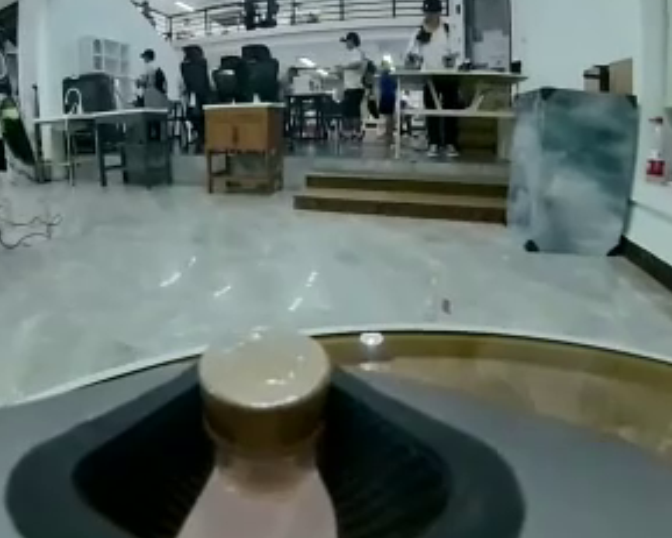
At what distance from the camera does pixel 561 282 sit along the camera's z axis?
4.512ft

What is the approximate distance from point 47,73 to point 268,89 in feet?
9.151

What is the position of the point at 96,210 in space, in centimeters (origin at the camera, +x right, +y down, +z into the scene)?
(-172.1, -36.0, 215.2)

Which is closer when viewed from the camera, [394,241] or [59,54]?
[394,241]

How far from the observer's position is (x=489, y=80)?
2.545 metres

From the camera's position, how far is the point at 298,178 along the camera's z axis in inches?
115.62

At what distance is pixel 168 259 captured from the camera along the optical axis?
1470 millimetres

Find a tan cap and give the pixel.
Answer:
(266, 383)

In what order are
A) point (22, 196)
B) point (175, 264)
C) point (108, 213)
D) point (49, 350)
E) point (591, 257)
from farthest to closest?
point (22, 196) → point (108, 213) → point (591, 257) → point (175, 264) → point (49, 350)

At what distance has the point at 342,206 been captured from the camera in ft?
7.534

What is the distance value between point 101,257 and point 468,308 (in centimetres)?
155.7

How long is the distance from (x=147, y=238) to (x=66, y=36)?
12.012 ft

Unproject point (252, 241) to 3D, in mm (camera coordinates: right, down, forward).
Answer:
(-424, -135, 1755)

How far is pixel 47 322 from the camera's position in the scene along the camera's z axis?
92.2 centimetres

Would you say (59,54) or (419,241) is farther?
(59,54)

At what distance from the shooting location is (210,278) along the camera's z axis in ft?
4.407

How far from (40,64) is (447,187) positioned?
457.8cm

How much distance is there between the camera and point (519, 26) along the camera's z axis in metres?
2.675
